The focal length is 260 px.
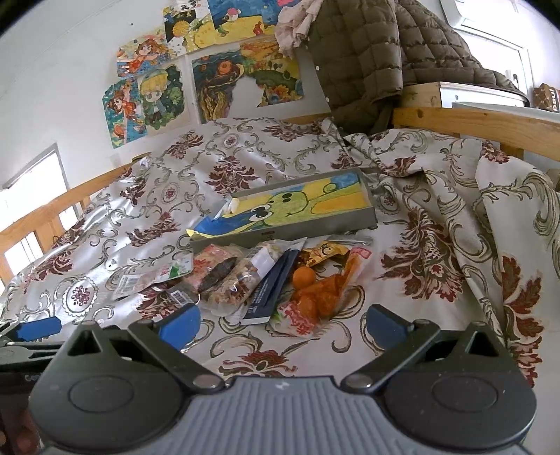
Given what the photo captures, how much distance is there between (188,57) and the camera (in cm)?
101.6

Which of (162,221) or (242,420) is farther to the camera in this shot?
(162,221)

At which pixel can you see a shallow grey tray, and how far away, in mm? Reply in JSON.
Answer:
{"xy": [315, 229], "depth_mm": 431}

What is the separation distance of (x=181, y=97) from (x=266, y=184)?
2.778 feet

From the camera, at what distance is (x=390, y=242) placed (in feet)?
1.193

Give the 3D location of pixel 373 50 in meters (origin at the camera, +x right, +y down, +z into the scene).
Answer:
(0.277, -0.589, 0.593)

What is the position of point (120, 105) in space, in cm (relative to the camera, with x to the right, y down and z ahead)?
(-90.5, -77.3, 109.0)

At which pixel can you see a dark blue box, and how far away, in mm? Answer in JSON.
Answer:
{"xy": [273, 289], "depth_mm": 341}

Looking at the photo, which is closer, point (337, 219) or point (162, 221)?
point (337, 219)

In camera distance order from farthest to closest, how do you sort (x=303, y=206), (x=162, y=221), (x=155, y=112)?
(x=155, y=112)
(x=162, y=221)
(x=303, y=206)

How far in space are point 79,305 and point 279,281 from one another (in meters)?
0.351

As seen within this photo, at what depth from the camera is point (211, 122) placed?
943mm

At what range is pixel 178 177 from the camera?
0.768m

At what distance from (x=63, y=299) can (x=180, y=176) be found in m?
0.553

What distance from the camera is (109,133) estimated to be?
1156 mm

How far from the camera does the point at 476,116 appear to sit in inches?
13.74

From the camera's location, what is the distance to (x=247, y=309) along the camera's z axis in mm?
329

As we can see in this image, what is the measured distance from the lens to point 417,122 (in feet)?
1.867

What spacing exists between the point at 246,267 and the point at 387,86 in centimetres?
64.6

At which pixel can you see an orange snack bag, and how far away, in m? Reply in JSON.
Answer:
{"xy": [322, 294], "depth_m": 0.289}

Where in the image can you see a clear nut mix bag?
(242,280)
